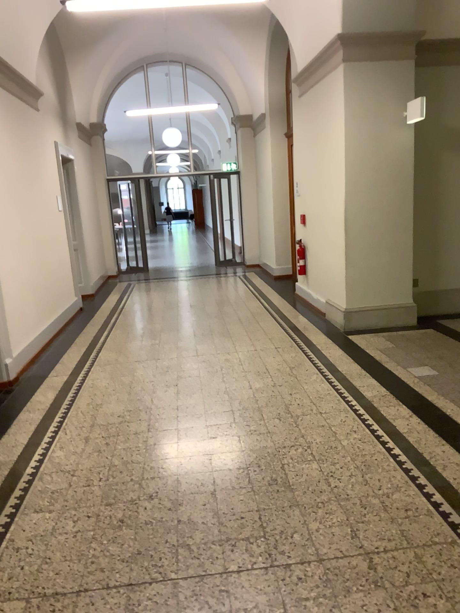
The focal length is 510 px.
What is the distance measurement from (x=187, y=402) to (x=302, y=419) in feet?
3.03

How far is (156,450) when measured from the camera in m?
3.17

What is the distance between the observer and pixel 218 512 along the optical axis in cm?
251

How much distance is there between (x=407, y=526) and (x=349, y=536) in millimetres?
275

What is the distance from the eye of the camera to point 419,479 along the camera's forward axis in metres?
2.66

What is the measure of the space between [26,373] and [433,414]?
369cm

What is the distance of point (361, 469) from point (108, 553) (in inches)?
54.8

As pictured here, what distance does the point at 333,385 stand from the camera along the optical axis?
13.3 feet

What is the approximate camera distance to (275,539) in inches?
90.0

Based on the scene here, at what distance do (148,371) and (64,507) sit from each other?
208 centimetres

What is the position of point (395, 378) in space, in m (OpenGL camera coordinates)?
(1.33, -0.60, -4.11)

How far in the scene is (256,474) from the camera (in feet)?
9.26

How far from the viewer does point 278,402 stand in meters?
3.79

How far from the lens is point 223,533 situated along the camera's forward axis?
2344 millimetres

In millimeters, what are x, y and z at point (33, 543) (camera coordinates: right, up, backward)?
(-918, -1112, -2361)

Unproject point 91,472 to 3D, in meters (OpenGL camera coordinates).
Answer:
(-0.81, -0.97, -2.95)

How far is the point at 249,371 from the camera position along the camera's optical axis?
4.49 meters
